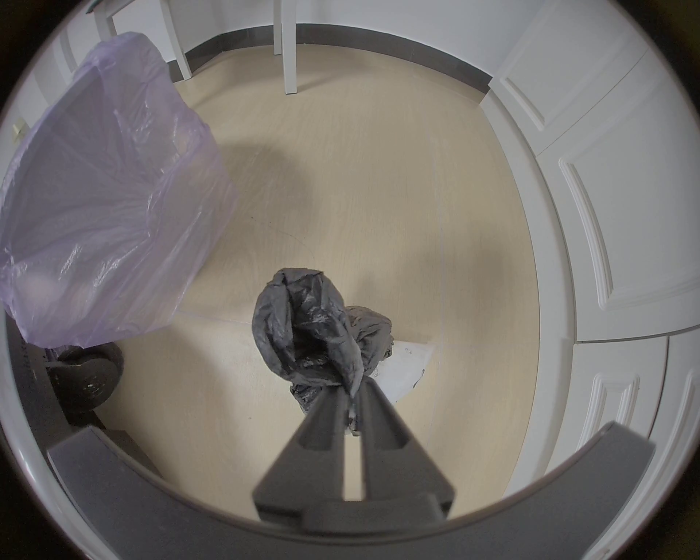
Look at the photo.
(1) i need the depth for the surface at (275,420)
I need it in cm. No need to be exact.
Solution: It's 19 centimetres away.
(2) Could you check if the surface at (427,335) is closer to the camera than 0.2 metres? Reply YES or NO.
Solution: NO
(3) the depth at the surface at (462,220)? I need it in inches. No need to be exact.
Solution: Somewhere near 11 inches.
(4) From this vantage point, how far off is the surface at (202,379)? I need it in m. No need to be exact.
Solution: The depth is 0.18 metres.
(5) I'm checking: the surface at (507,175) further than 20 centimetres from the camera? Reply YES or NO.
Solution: YES
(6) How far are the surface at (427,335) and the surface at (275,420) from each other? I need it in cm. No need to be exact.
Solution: roughly 22 centimetres
